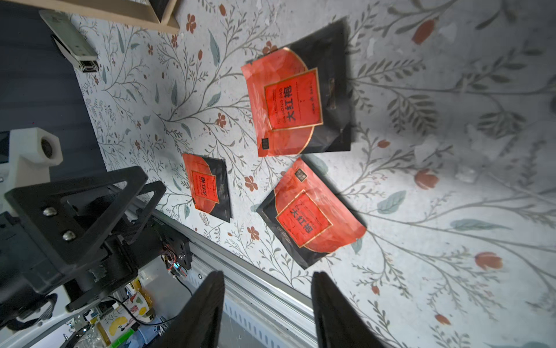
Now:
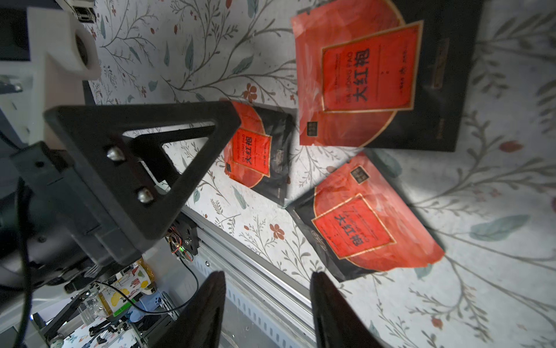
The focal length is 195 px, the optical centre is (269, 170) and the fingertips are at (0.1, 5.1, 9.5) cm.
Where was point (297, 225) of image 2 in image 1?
[267, 224]
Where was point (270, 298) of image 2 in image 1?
[256, 299]
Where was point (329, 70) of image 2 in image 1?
[269, 100]
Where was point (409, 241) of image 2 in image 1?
[340, 222]
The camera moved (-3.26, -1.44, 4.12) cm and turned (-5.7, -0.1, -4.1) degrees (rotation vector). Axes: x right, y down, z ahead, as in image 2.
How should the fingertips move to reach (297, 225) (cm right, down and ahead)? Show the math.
Same point in image 1: (267, 224)
Lens distortion: small
With the camera's turn undone = (267, 224) rotated by (5.7, 0.1, 4.1) degrees = (264, 203)
Disparity in x = 264 - 297 = -33 px
Pixels from centre = 264 - 269 = -5 px
Depth = (focal length × move right - pixels from centre × move ahead) / disparity = (195 × (-3.26) - (-5) × 4.12) / (-33) = (-635.7 - (-20.6)) / (-33) = -615.1 / (-33) = 18.6 cm
Right of the camera ≈ 2.7 cm
Down from the camera ≈ 4.9 cm
From the fingertips = (right, down, depth) - fingertips = (2.7, 4.9, 18.6) - (0.1, 5.1, 9.5) = (2.6, -0.2, 9.1) cm
Between the fingers? no
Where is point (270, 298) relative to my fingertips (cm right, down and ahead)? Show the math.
Same point in image 1: (256, 299)
Lens distortion: small
With the camera's turn undone = (256, 299) rotated by (5.7, 0.1, 4.1) degrees = (249, 272)
Disparity in y = 272 - 298 = -26 px
Pixels from centre = 272 - 170 = 102 px
Depth = (focal length × move down - pixels from centre × move ahead) / disparity = (195 × (-1.44) - 102 × 4.12) / (-26) = (-280.8 - 420.24) / (-26) = -701.04 / (-26) = 27.0 cm
Right of the camera ≈ 0.2 cm
Down from the camera ≈ 16.5 cm
From the fingertips = (right, down, depth) - fingertips = (0.2, 16.5, 27.0) - (0.1, 5.1, 9.5) = (0.1, 11.4, 17.5) cm
Between the fingers? no
